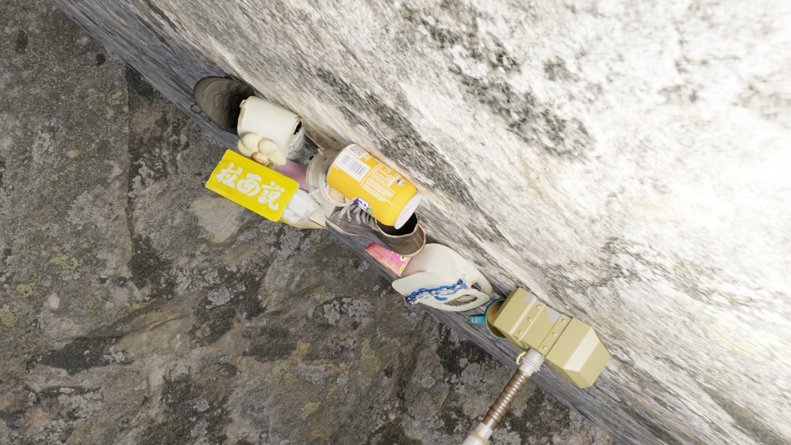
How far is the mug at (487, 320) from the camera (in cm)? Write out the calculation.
Edge pixels: (500, 297), (500, 338)
True span ≈ 8.8 cm
Apparent span = 338 - 297 = 41 px
Focal length ≈ 570 px
Depth = focal length × true span / apparent span = 570 × 8.8 / 41 = 122.3 cm
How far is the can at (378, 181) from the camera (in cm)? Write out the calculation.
Edge pixels: (334, 159), (412, 214)
True span ≈ 15.2 cm
Apparent span = √((412 - 334)² + (214 - 159)²) = 95 px
Depth = focal length × true span / apparent span = 570 × 15.2 / 95 = 91.2 cm
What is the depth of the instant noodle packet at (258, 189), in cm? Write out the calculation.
Edge pixels: (212, 171), (325, 227)
True span ≈ 23.9 cm
Apparent span = √((325 - 212)² + (227 - 171)²) = 126 px
Depth = focal length × true span / apparent span = 570 × 23.9 / 126 = 108.1 cm
